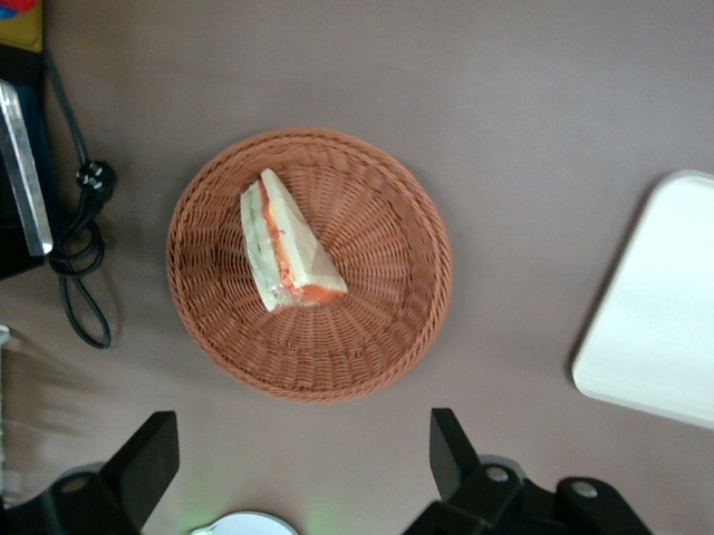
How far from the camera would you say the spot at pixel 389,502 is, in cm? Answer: 58.8 centimetres.
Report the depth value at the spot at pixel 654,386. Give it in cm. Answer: 50.8 centimetres.
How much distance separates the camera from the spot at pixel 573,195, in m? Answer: 0.449 metres.
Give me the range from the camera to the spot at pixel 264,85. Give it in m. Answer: 0.436 metres.
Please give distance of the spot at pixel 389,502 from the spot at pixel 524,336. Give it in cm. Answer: 29.6 centimetres.
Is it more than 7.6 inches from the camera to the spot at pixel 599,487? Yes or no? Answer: No.
